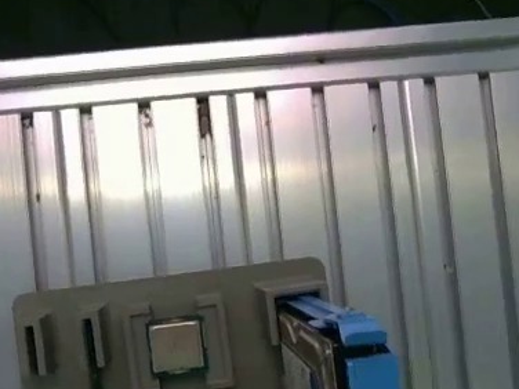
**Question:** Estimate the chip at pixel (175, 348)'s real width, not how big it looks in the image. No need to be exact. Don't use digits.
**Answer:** Three centimetres.

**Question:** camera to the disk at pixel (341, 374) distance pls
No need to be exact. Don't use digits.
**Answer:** Twenty-two centimetres.

